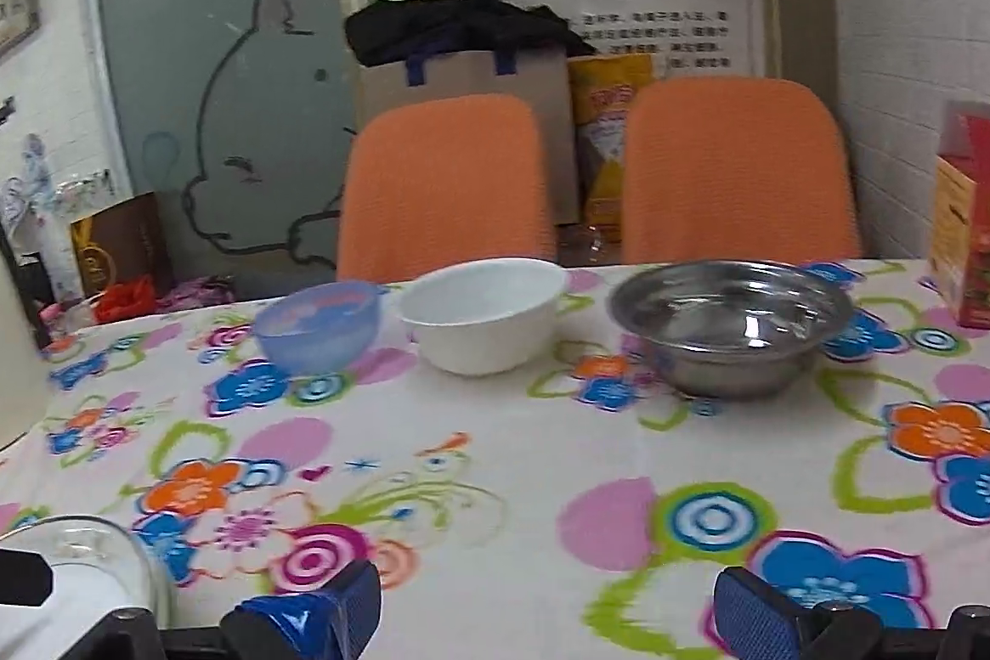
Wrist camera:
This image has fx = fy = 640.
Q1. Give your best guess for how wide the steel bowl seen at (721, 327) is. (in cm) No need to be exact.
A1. about 12 cm

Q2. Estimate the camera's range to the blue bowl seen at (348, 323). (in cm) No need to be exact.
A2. about 40 cm

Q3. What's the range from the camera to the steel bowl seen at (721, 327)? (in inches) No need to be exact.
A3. about 15 in

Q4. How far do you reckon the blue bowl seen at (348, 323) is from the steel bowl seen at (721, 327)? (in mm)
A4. about 237 mm

